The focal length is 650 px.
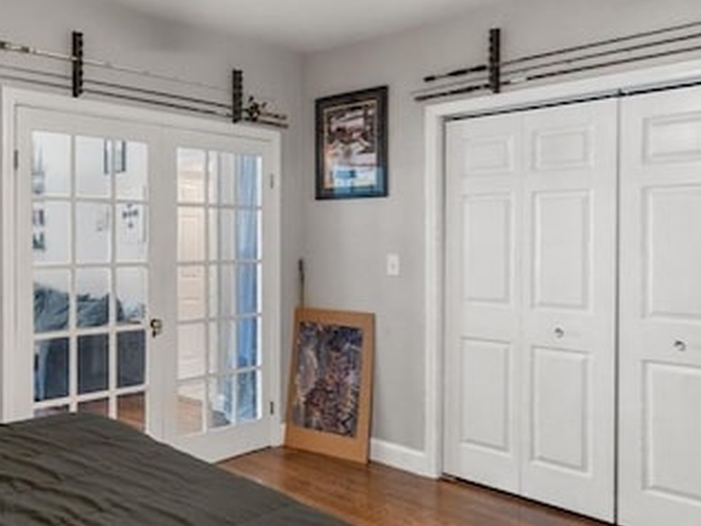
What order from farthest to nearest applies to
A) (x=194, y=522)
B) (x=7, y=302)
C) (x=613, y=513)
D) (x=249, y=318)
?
(x=249, y=318) > (x=613, y=513) > (x=7, y=302) > (x=194, y=522)

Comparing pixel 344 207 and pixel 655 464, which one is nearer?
pixel 655 464

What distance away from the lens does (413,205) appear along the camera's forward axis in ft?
12.4

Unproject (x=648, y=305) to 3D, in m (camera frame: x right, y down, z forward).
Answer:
(1.28, 0.18, 3.13)

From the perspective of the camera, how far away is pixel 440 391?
374 centimetres

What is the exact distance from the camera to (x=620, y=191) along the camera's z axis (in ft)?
10.4

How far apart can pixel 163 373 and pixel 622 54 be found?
8.89ft

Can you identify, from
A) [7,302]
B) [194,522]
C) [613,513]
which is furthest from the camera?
[613,513]

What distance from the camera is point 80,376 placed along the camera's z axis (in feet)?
10.1

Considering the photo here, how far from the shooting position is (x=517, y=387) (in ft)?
11.5

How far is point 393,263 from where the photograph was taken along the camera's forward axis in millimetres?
3874

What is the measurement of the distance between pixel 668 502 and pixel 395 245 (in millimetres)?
1760

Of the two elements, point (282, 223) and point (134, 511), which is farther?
point (282, 223)

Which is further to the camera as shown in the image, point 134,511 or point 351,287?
point 351,287

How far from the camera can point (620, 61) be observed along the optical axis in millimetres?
3129

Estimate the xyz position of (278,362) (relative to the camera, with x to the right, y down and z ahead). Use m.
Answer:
(-0.48, 0.64, 4.13)

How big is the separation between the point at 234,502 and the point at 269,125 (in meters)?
2.96

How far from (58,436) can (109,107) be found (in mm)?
1889

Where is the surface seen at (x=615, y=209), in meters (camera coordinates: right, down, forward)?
(1.17, -0.24, 3.20)

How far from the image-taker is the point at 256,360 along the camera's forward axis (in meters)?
4.03

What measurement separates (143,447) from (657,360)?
2337mm

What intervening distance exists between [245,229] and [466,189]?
51.4 inches

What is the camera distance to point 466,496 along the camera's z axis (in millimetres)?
3510
